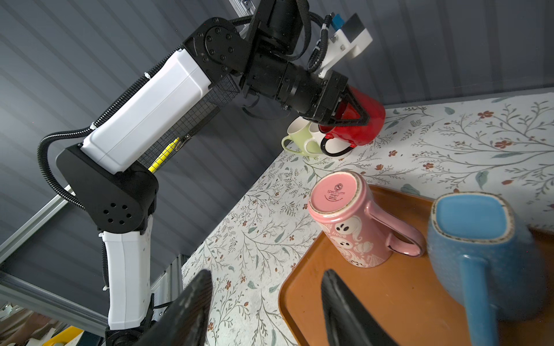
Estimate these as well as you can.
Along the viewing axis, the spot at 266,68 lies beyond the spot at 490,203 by 10.8 cm.
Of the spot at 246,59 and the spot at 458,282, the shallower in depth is the spot at 458,282.
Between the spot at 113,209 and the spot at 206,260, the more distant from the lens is the spot at 206,260.
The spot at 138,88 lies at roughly 26.7 cm from the camera.
